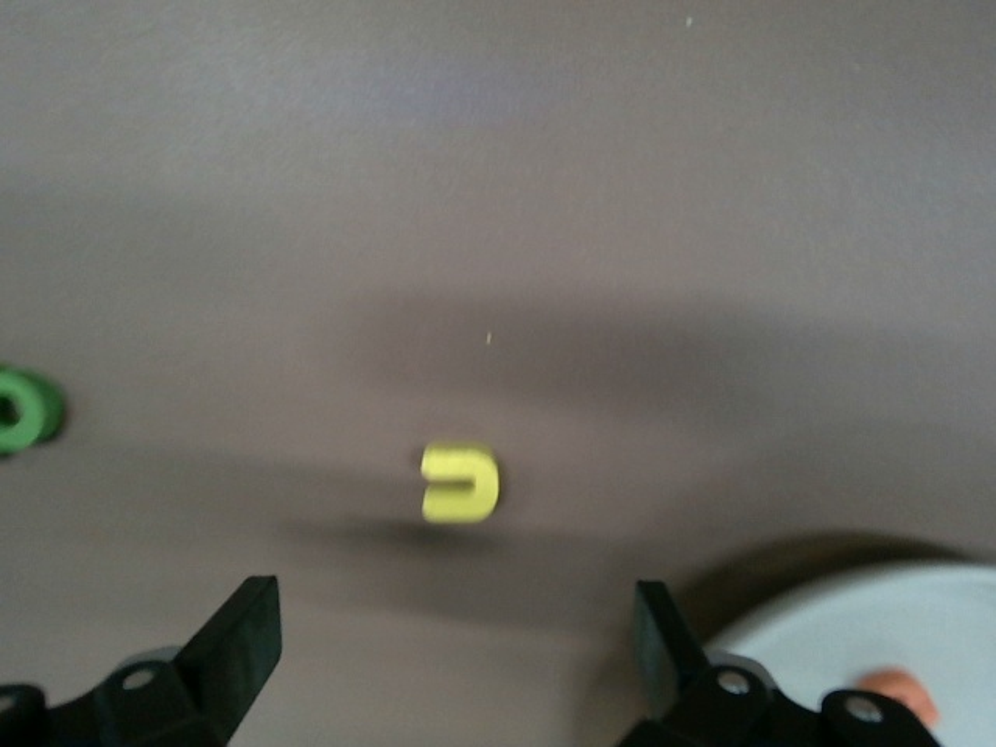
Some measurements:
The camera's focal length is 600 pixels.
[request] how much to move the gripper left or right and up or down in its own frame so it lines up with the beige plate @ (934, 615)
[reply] 0.162 meters right / 0.029 meters down
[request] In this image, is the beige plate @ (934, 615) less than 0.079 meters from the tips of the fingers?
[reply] No
